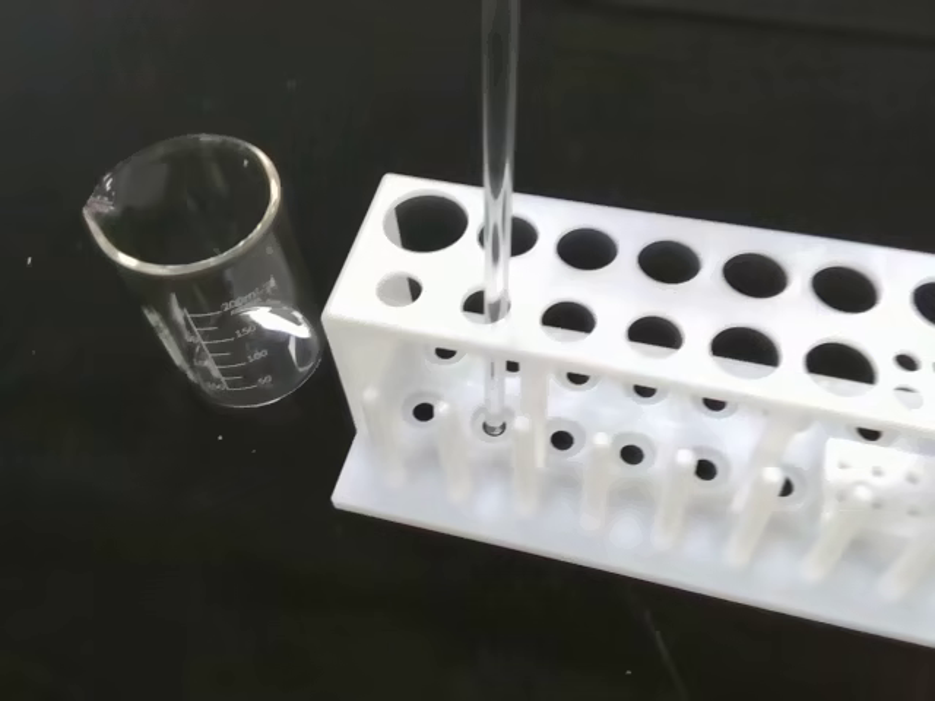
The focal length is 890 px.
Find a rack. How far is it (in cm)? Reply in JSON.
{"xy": [645, 425], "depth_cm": 36.4}
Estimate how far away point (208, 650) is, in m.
0.326
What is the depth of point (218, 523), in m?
0.354
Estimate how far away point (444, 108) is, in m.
0.487
